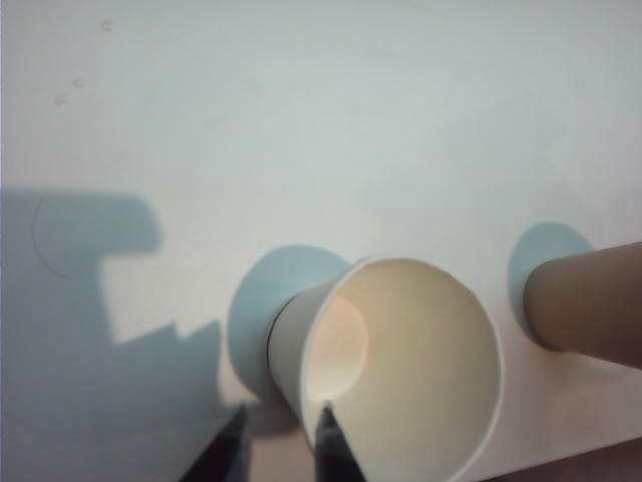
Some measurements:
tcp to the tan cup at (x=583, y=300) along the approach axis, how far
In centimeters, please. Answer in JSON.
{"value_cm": 11.8}

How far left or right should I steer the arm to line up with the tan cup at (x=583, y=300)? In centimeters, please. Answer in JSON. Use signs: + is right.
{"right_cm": 13.2}

